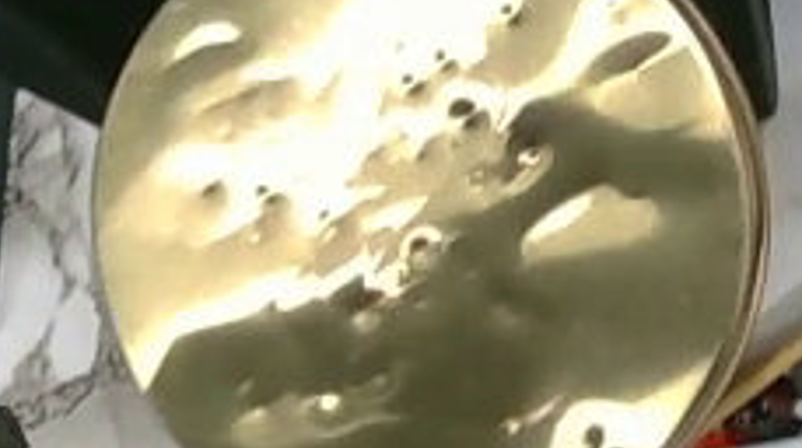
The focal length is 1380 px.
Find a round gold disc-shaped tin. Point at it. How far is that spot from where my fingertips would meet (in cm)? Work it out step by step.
Where the fingertips would meet: at (408, 445), depth ≈ 14.9 cm
Round gold disc-shaped tin: at (436, 204), depth ≈ 16.3 cm
Ahead = object depth − fingertip depth = 16.3 − 14.9 = 1.4 cm
Right of the fingertips ≈ 0.3 cm
Down from the fingertips ≈ -2.6 cm
Straight-line distance = √(ahead² + right² + down²) = √(1.4² + 0.3² + (-2.6)²) = 3.0 cm
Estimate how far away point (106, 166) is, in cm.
17.1
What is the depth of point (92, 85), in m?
0.189
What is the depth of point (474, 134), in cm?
16.1
